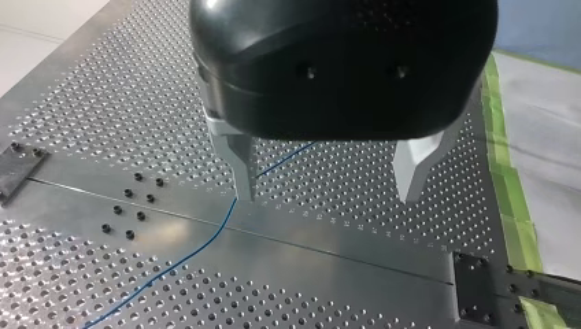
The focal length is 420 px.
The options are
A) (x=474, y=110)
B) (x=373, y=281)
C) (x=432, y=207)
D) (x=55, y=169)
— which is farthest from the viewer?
(x=474, y=110)

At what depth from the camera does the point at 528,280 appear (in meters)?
0.570

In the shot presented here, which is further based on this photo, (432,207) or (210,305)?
(432,207)

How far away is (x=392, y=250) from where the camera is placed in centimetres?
56.6

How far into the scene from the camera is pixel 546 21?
3.732ft

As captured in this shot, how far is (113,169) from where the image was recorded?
578 millimetres

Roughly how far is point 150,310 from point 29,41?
187.3 cm

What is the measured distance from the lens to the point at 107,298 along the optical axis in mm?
458

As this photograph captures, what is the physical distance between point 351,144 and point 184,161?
27.3cm

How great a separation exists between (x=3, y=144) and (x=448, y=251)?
2.077 ft

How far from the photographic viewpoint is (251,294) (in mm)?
490

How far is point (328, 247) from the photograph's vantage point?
0.551 meters

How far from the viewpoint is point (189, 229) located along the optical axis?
1.752 ft

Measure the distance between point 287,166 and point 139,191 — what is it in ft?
0.706

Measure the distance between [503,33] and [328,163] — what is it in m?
0.783

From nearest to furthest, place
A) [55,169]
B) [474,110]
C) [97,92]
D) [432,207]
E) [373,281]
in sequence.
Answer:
[373,281], [55,169], [432,207], [97,92], [474,110]

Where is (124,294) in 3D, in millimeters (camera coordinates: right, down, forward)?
(-192, 130, 468)

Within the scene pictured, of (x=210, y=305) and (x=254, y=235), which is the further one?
(x=254, y=235)

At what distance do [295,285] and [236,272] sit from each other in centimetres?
7.3

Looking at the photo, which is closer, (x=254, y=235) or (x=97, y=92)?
(x=254, y=235)

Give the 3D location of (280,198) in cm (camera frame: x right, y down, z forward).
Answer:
(-2.2, 2.9, 59.5)

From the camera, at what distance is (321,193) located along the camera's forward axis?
0.613m

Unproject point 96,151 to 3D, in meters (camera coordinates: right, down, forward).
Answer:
(-0.283, -0.037, 0.595)
